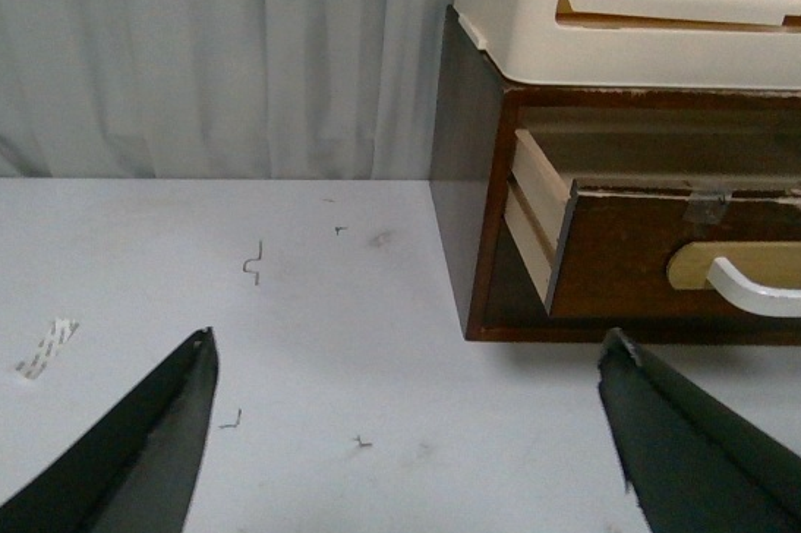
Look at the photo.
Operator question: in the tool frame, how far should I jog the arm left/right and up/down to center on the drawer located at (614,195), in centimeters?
right: 11.9, down: 6.0
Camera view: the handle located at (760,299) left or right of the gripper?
right
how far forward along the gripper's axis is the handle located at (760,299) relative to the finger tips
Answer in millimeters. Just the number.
134
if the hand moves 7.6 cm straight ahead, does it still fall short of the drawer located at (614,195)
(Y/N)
Y
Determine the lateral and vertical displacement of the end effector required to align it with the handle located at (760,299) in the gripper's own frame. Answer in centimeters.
right: 18.5, down: 10.0
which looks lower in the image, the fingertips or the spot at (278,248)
the fingertips
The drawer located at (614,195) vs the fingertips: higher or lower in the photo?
higher
